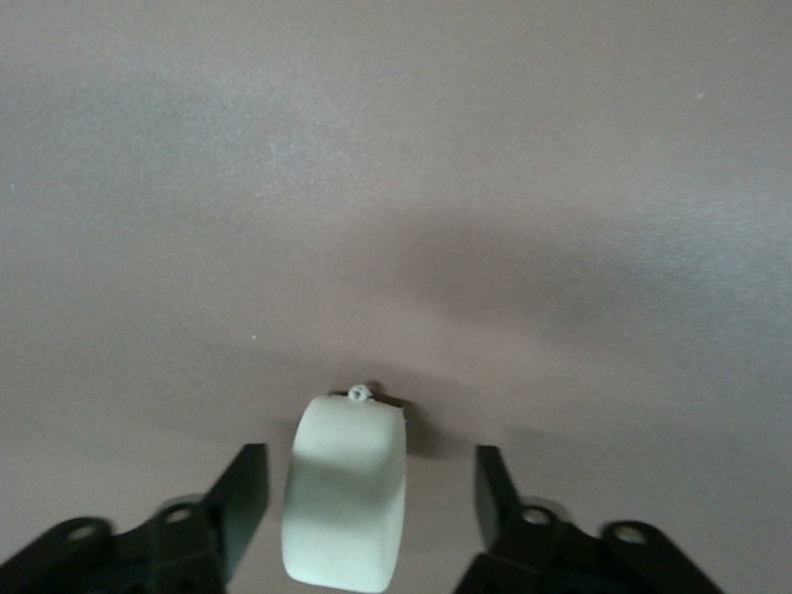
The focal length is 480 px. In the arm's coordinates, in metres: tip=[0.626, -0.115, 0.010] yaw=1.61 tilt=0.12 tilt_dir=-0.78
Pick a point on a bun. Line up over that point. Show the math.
Bun: pixel (345, 489)
Where the gripper would land: (369, 483)
Gap right in the image ≈ -0.002 m
Gap up in the image ≈ 0.014 m
Image right, in the arm's axes = (cos(yaw), sin(yaw)) = (cos(1.61), sin(1.61)) = (-0.039, 0.999)
Image up, in the arm's axes = (-sin(yaw), cos(yaw)) = (-0.999, -0.039)
Move = gap right * image right + gap up * image up = -0.002 * (-0.039, 0.999) + 0.014 * (-0.999, -0.039) = (-0.014, -0.003) m
Goal = tip + move = (0.626, -0.115) + (-0.014, -0.003) = (0.612, -0.118) m
Distance to move = sqrt((-0.014)^2 + (-0.003)^2) = 0.014 m
Lined up before the move (within 0.02 m)? 0.014 < 0.02, so yes
